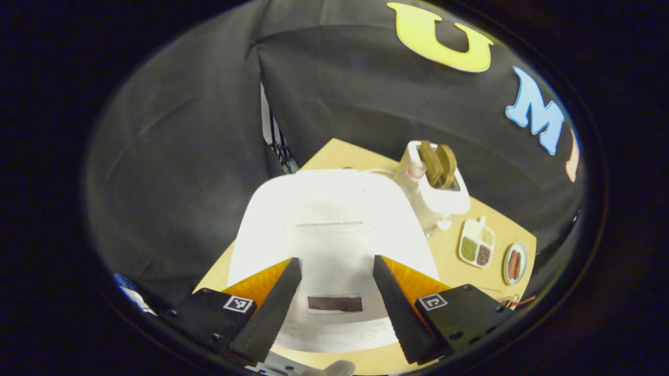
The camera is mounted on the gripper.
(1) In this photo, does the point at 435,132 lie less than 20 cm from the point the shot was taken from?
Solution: No
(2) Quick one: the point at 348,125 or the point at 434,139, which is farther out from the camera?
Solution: The farther one is the point at 348,125.
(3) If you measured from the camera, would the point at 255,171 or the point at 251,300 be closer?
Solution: It looks like the point at 251,300 is nearer.
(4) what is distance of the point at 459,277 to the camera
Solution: 31.9 cm or so.
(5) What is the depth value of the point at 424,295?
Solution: It's roughly 7.5 cm from the lens.
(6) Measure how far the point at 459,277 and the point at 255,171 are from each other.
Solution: roughly 99.4 cm
